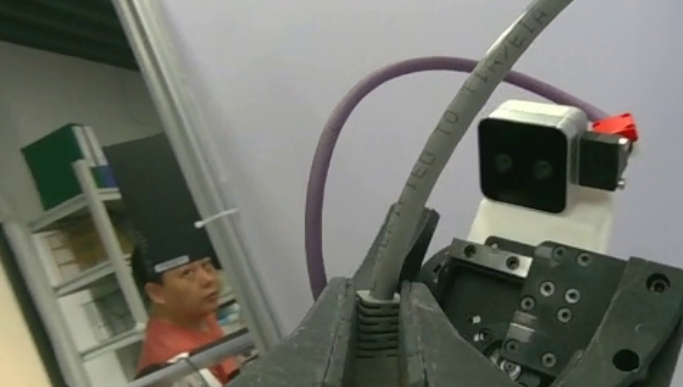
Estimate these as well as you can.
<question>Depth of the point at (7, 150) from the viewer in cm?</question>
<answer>301.0</answer>
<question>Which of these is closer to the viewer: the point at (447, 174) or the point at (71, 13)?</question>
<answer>point at (447, 174)</answer>
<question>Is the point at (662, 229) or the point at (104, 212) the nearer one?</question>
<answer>point at (662, 229)</answer>
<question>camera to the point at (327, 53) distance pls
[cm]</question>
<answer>73.3</answer>
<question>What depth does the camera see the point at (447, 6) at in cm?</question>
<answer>68.2</answer>
